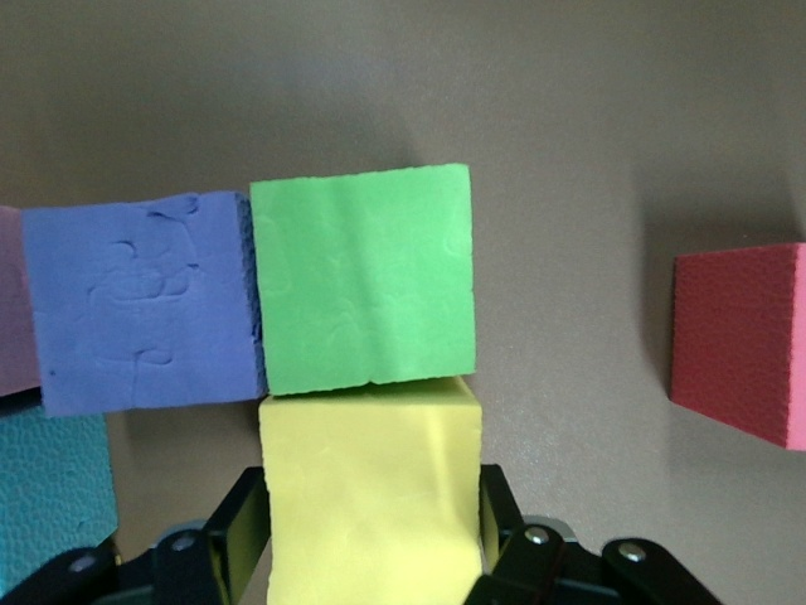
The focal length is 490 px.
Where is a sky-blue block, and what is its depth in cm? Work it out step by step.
Position in the image: (144, 290)
Endpoints: (34, 313), (256, 293)
Apparent size = sqrt((256 - 34)^2 + (313 - 293)^2) = 223 px
Physical size ≈ 6.2 cm
Depth = focal length * physical size / apparent size = 490 * 6.2 / 223 = 13.6 cm
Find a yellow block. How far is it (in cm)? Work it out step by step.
Position in the image: (370, 465)
Endpoints: (270, 491), (477, 491)
Apparent size = 477 - 270 = 207 px
Physical size ≈ 6.0 cm
Depth = focal length * physical size / apparent size = 490 * 6.0 / 207 = 14.2 cm
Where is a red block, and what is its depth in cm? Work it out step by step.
Position in the image: (739, 299)
Endpoints: (738, 250), (738, 427)
Apparent size = 427 - 250 = 177 px
Physical size ≈ 5.9 cm
Depth = focal length * physical size / apparent size = 490 * 5.9 / 177 = 16.3 cm
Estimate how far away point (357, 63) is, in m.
0.193
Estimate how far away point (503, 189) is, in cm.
19.5
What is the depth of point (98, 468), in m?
0.188
